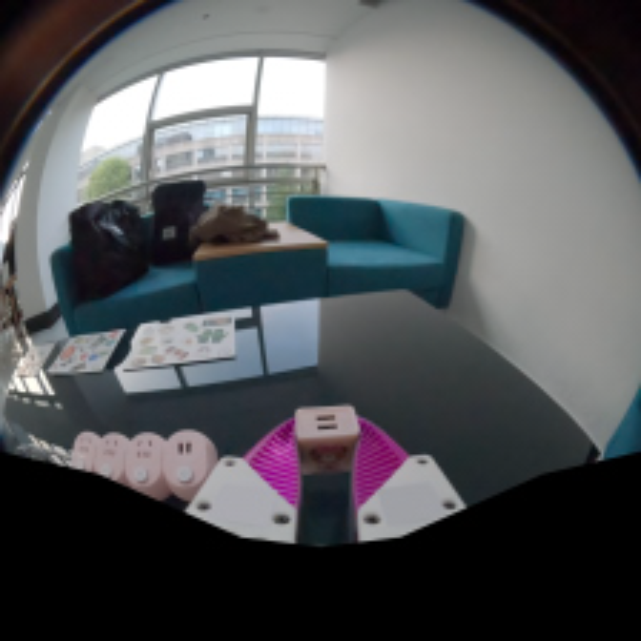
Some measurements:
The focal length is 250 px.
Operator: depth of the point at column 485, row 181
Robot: 782 millimetres
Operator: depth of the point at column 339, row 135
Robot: 1956 millimetres
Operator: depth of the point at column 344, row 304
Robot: 541 millimetres
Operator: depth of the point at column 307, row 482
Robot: 196 millimetres
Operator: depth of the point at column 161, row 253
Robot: 992 millimetres
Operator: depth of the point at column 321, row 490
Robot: 188 millimetres
